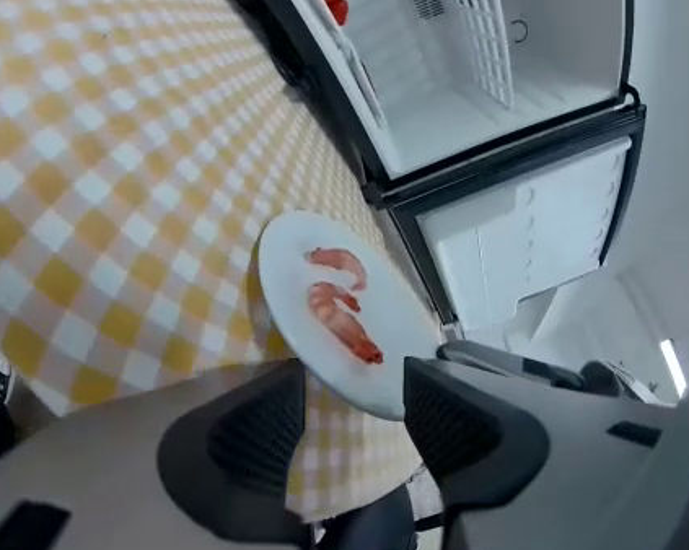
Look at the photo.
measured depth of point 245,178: 13 centimetres
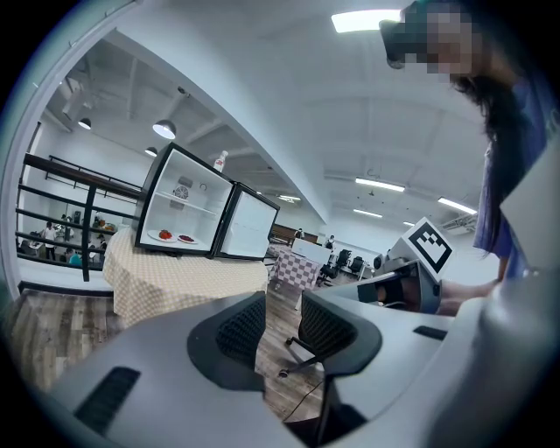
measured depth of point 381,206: 491 centimetres
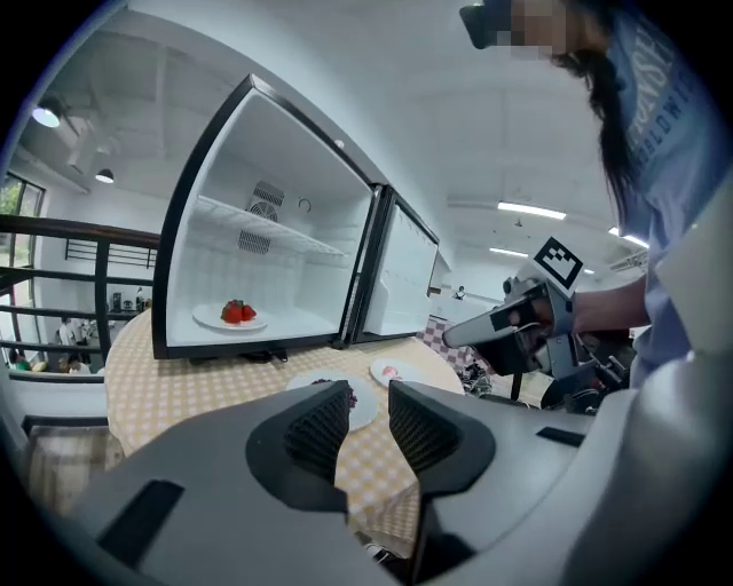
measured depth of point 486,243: 503 centimetres
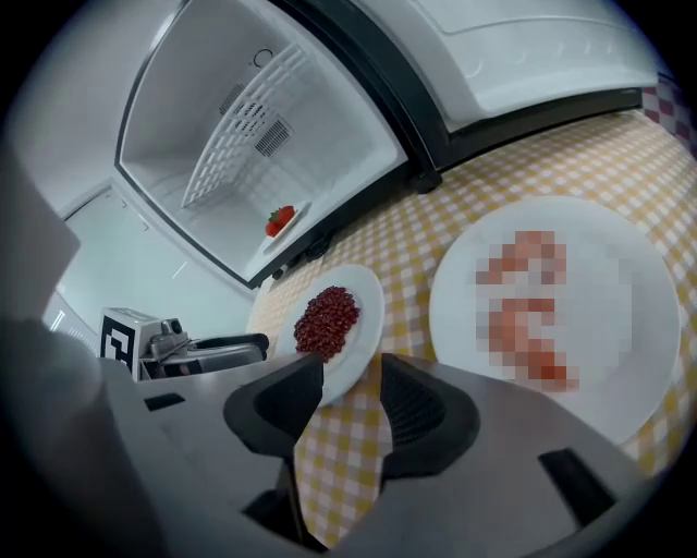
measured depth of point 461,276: 10 centimetres
